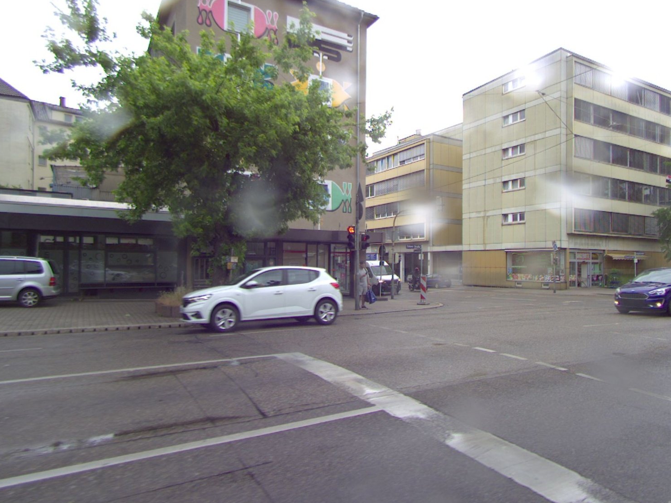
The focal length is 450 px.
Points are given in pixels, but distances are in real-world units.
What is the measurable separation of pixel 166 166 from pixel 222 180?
5.61ft

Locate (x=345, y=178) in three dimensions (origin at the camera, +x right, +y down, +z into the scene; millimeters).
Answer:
(546, -4013, 25485)

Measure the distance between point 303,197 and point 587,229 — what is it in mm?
31866

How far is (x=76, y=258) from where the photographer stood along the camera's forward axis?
63.5ft

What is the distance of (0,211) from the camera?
16.1 metres

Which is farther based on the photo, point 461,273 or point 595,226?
point 461,273

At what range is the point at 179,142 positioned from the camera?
12706 millimetres

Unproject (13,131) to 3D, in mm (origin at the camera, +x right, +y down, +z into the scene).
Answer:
(-28936, -10404, 40969)

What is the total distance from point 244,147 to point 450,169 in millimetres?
44560

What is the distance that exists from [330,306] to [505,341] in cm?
483

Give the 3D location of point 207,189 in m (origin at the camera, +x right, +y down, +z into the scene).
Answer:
(-3.97, -1.84, 13.89)

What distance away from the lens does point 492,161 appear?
42.7m

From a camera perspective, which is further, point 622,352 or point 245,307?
point 245,307

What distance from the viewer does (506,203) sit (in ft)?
135

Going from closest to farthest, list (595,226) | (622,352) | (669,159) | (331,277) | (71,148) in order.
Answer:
(622,352)
(331,277)
(71,148)
(595,226)
(669,159)

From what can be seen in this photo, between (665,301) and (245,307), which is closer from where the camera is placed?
(245,307)

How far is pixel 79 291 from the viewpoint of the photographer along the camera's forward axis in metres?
19.2

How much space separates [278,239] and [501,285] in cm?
2427

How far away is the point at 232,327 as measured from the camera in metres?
10.5

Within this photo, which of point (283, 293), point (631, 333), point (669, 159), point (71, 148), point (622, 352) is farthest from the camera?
point (669, 159)

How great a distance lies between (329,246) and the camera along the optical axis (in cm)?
2516

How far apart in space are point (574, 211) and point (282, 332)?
112 ft

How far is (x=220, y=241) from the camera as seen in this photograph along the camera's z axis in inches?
568
